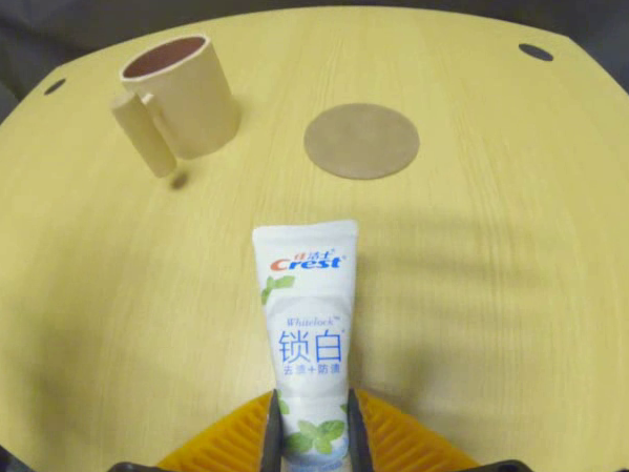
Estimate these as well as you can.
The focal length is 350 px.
When pixel column 497, row 426 and pixel column 589, row 182 are compared by camera distance, the farther is pixel column 589, row 182.
The real-world distance between pixel column 497, row 426 and pixel column 308, row 85 is approximately 32.9 cm.
Pixel column 403, row 453 lies at roughly 8.0 cm from the camera.
From the lens, pixel column 463, row 236 is about 19.9 cm away.
Pixel column 403, row 453 lies at a distance from pixel column 309, row 161 of about 21.2 cm.
Pixel column 331, row 111 sits 26.9 cm from the camera.
From the camera's viewpoint, the closer of pixel column 308, row 85 and pixel column 309, row 161 is pixel column 309, row 161.
